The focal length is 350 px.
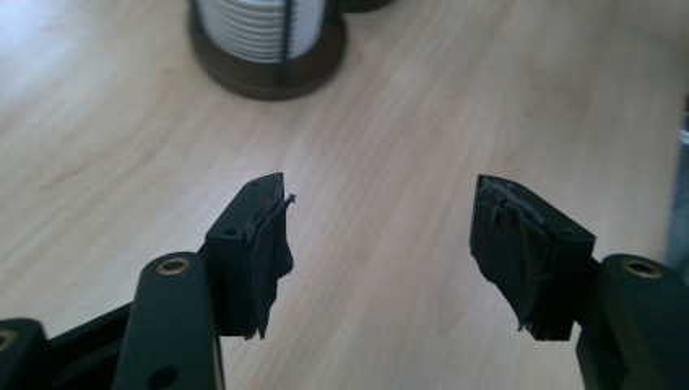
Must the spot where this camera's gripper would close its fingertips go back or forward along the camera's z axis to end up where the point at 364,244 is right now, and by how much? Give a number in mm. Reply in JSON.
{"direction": "forward", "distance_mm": 96}

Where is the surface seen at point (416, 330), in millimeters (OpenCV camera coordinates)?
(40, 75, 195)

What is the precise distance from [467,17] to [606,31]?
0.460 ft

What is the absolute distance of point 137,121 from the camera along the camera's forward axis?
8.21 inches

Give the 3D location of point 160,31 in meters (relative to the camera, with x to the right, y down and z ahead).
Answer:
(-0.123, -0.109, 0.233)

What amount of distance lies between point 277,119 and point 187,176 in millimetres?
65

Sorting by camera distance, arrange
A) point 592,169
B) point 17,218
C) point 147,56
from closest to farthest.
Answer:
point 17,218 < point 147,56 < point 592,169

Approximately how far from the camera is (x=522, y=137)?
10.13 inches

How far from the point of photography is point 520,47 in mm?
291

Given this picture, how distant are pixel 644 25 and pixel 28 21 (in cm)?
49.8

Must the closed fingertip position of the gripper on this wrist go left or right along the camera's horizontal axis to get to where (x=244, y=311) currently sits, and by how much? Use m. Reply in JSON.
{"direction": "left", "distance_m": 0.031}

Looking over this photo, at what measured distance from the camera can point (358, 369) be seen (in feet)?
0.598

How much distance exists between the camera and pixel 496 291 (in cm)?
21.2

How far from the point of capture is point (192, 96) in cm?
22.1

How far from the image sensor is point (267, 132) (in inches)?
8.71

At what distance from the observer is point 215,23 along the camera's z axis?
0.678ft

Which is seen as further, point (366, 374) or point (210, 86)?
point (210, 86)

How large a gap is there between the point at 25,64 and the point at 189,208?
135 mm

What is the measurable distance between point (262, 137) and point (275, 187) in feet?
0.445

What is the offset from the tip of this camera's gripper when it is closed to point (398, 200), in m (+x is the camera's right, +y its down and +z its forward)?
(0.024, 0.002, 0.110)

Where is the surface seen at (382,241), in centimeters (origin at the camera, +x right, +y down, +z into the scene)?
(2.3, 2.7, 21.0)

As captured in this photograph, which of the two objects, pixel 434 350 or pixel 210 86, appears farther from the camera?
pixel 210 86

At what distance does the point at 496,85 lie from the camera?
0.271 metres

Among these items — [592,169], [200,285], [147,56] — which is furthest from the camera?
[592,169]

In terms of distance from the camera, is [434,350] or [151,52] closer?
[434,350]

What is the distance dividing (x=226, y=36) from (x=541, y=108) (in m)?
0.233

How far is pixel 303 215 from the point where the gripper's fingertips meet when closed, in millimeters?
101
